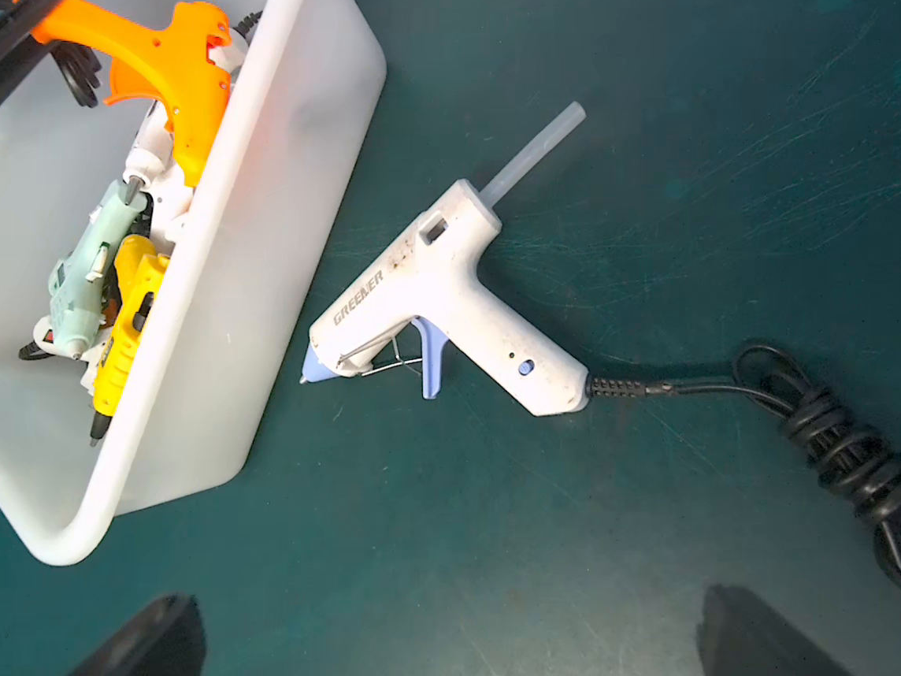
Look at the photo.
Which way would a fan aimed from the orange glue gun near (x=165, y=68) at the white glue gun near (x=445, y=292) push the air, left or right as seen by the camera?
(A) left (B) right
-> (B) right
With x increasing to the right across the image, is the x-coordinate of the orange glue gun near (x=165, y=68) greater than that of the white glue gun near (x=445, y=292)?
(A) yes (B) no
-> (B) no
